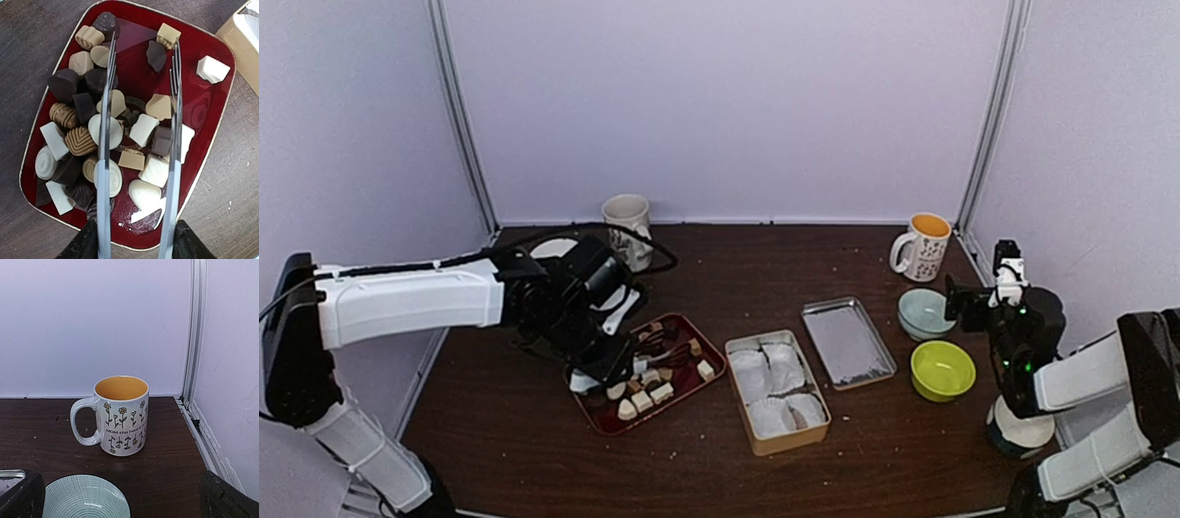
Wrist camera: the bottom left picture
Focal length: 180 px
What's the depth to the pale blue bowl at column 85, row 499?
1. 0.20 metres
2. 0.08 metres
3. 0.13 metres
1
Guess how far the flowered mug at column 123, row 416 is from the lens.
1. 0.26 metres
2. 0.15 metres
1
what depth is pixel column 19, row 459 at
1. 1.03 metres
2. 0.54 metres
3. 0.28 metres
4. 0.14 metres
3
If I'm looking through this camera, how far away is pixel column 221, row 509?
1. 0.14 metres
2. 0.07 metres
2
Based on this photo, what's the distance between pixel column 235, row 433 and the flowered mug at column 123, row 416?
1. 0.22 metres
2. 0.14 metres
1
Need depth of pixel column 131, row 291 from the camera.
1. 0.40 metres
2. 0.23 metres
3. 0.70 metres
1
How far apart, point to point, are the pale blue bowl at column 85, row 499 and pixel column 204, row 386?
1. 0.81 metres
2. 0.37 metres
2
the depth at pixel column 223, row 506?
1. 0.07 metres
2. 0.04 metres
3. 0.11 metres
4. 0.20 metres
1
